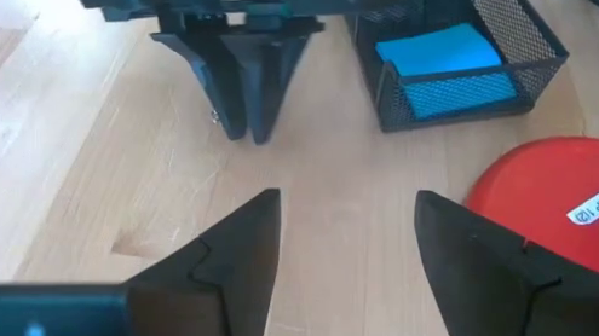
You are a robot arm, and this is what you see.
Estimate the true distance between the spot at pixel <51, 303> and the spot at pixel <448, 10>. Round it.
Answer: 0.34m
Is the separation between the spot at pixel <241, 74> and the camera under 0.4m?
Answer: yes
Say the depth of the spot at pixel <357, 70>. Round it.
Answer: 0.29m
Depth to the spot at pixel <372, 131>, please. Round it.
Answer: 0.26m
